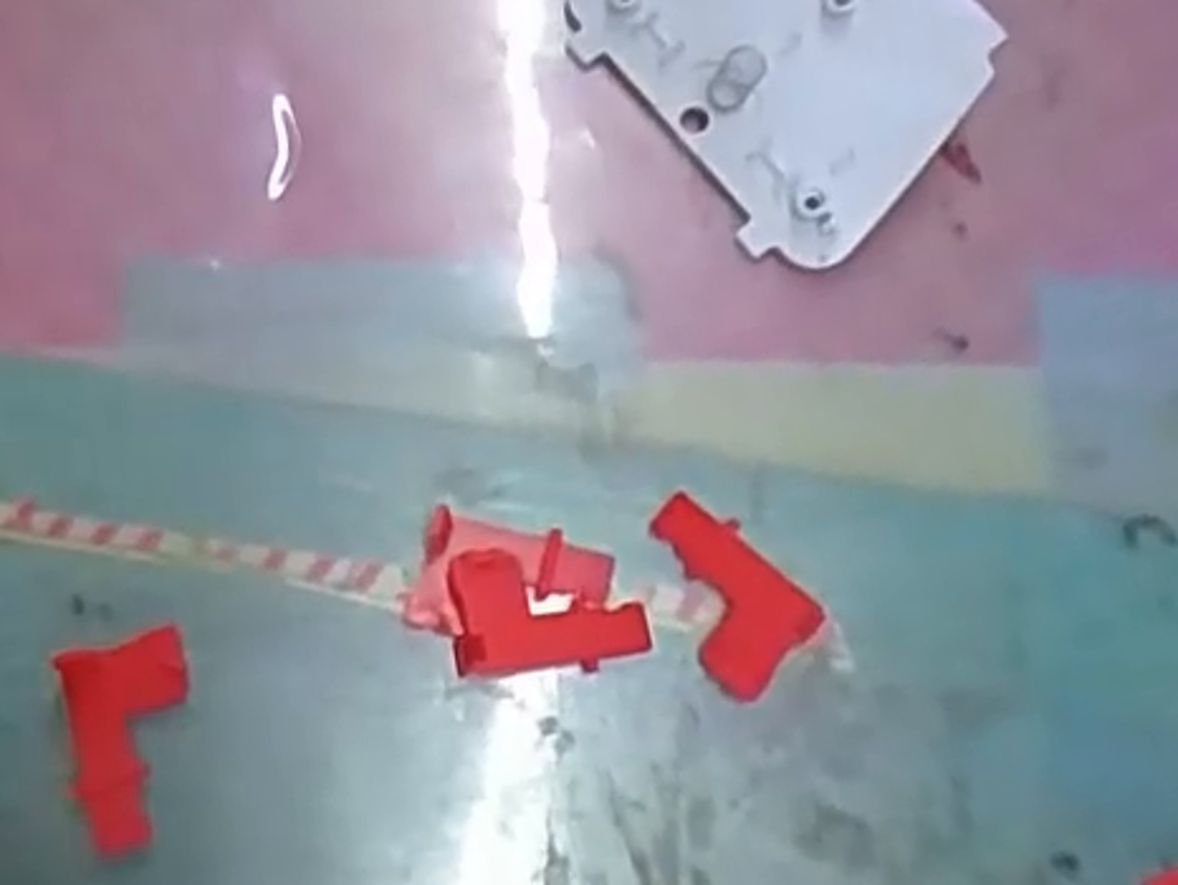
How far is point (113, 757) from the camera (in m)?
0.282
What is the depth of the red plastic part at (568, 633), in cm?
29.6
